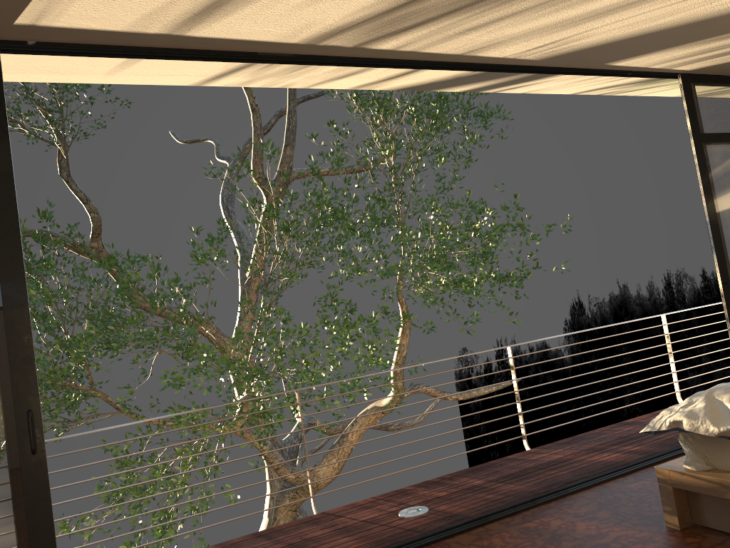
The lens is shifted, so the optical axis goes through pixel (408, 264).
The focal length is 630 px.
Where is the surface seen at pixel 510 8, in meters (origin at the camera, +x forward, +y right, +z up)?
(2.71, 0.44, 1.10)

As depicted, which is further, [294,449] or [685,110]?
[294,449]

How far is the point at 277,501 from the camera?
11.2 meters

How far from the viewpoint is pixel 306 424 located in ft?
42.5

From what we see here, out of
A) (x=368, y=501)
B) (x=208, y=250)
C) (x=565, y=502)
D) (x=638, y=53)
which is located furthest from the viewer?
(x=208, y=250)

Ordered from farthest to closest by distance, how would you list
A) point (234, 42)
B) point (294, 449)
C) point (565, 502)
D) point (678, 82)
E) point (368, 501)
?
point (294, 449), point (678, 82), point (368, 501), point (565, 502), point (234, 42)

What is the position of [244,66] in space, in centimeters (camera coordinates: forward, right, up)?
(331, -86, 104)

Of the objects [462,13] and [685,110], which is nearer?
[462,13]

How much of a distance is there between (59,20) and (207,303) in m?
5.65

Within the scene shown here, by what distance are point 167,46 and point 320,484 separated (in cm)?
932

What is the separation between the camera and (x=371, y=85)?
4.04 m

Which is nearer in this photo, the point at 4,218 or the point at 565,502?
the point at 4,218

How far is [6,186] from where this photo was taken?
251cm

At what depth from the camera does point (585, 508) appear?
10.7 ft

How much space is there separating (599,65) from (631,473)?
2.49m

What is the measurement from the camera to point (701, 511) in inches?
109

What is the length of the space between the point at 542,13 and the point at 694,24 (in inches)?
37.3

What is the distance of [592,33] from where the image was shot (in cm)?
321

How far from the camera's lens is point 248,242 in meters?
13.0

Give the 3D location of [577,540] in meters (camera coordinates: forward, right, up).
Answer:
(2.86, 0.76, -1.25)

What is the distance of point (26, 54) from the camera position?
269 cm

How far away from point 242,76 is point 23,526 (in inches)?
94.5

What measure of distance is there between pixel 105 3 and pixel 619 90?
3.85 metres
